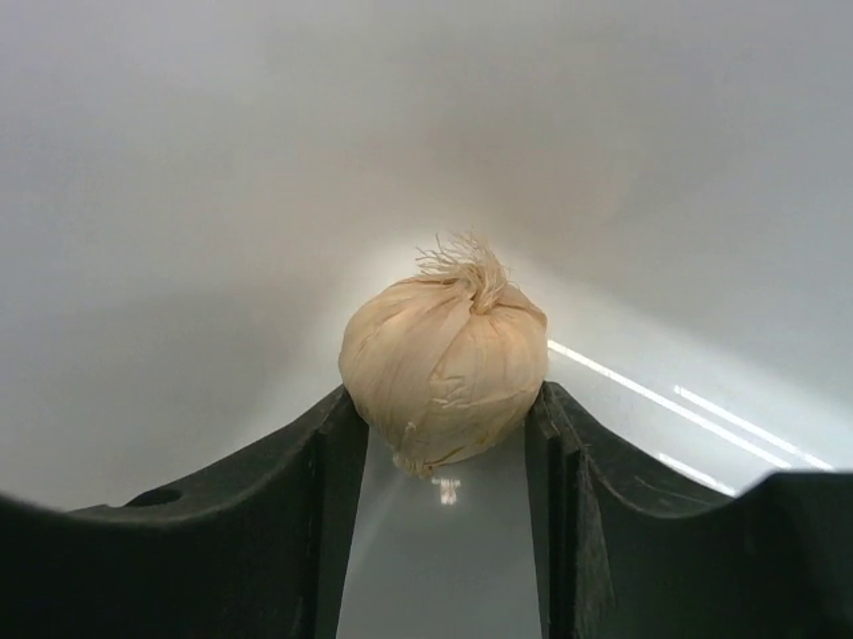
How much jaw opening does the garlic bulb require? 4.6 cm.
Give me the range from the camera to the garlic bulb. 12.0 cm.
